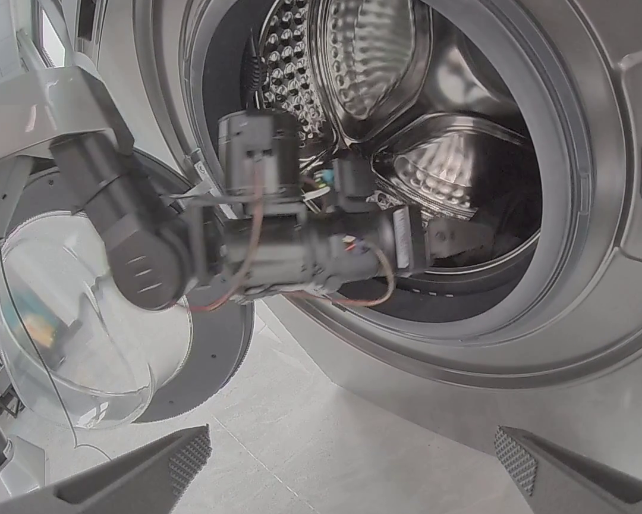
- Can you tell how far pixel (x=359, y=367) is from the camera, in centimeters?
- 45.3 cm.
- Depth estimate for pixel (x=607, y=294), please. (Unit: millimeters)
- 125 mm.
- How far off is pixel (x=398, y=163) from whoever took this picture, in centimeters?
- 52.6 cm.
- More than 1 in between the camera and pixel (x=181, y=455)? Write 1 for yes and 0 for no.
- 1
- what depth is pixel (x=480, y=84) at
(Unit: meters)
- 0.336 m.
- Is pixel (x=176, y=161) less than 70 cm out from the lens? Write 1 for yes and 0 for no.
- 1
